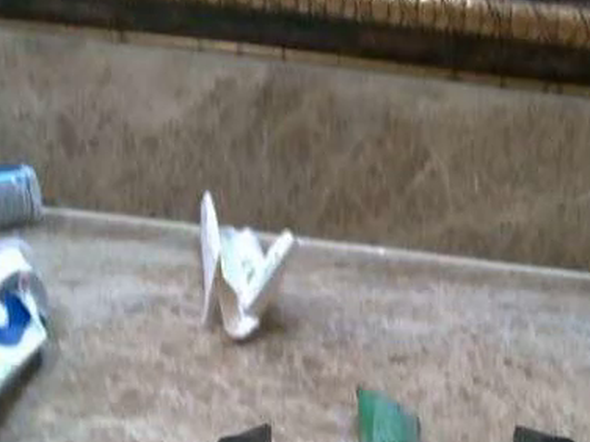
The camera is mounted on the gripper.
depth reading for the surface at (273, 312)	15 inches
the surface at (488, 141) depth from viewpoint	18 inches
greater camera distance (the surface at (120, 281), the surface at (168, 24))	The surface at (168, 24)
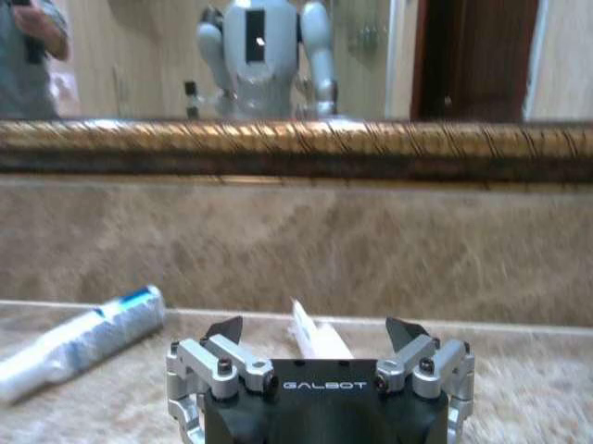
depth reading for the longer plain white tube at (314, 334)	12 inches
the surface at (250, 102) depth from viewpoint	46 inches
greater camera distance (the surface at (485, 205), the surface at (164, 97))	The surface at (164, 97)
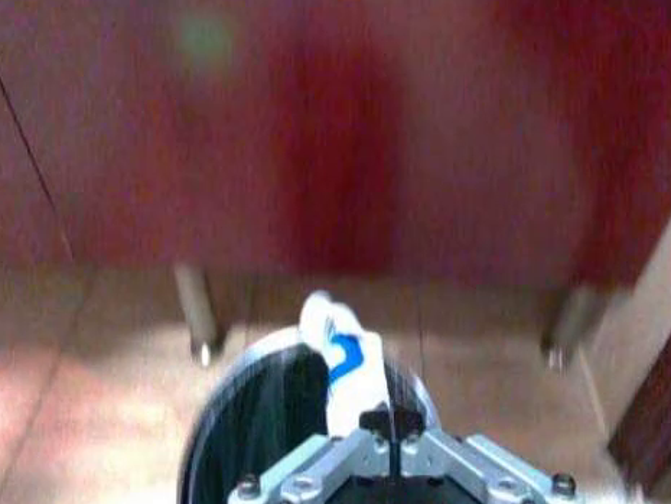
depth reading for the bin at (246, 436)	20 inches
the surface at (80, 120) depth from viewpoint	22 inches
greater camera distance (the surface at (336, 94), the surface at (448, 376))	The surface at (448, 376)
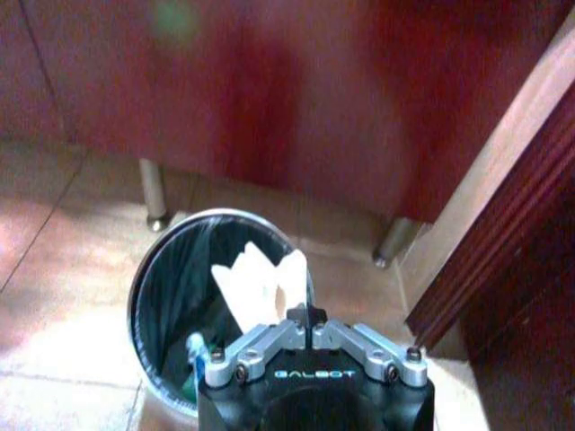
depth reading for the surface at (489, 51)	18 inches
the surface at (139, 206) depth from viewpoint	31 inches
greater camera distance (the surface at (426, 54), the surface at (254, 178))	The surface at (254, 178)
